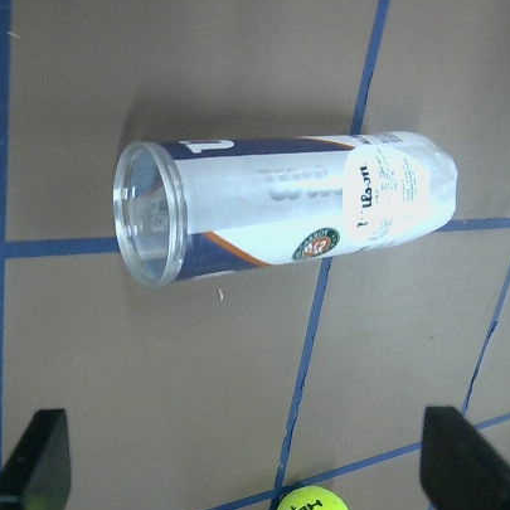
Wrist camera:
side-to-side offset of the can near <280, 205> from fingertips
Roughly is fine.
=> 3 cm right
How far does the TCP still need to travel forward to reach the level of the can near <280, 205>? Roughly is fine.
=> 16 cm
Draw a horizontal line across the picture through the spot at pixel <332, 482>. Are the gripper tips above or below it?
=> above
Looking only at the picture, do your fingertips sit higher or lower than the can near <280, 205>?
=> lower
